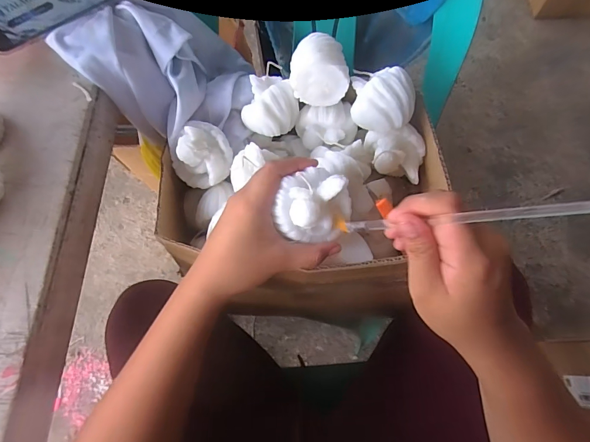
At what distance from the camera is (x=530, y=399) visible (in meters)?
0.266

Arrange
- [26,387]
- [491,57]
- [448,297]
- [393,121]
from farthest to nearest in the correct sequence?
[491,57], [393,121], [26,387], [448,297]

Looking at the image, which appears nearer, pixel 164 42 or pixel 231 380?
pixel 164 42

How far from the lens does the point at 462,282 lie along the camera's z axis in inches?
8.69

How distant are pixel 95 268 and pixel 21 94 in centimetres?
74.6

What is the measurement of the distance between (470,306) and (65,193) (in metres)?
0.337

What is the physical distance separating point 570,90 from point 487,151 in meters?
0.267

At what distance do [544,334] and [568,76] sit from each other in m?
0.707

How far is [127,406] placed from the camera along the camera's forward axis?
28.0cm

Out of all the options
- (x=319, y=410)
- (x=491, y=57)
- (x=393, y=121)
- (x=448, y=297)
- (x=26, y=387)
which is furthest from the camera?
(x=491, y=57)

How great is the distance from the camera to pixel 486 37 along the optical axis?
45.06 inches

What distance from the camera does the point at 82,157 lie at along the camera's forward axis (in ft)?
1.149

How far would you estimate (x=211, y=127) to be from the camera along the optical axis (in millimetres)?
415

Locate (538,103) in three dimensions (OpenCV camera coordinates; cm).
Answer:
(71.5, -34.7, 109.1)

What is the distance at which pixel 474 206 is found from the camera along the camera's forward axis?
3.433 ft

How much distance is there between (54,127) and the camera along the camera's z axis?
1.157 feet

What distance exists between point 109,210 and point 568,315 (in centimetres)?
129.4

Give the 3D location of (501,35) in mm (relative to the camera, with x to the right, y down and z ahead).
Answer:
(623, -558, 1119)

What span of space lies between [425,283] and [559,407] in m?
0.149

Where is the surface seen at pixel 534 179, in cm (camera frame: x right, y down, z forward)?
(65.8, -11.4, 102.2)

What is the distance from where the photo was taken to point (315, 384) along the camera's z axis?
0.465 metres

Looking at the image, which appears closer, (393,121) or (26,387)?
(26,387)

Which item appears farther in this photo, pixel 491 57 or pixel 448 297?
pixel 491 57
